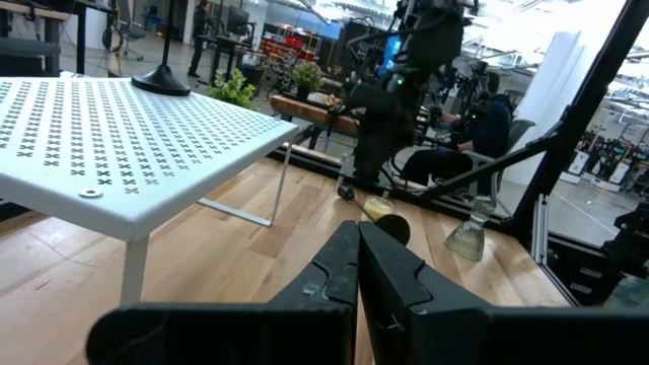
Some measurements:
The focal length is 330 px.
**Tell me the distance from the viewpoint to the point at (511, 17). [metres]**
3.484 m

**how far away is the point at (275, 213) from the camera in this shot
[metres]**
0.494 m

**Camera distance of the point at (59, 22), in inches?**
91.0 in

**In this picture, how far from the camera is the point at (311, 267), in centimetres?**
7.4 cm

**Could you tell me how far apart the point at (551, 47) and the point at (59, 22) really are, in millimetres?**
4303 mm

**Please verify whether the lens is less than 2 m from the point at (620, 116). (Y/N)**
N

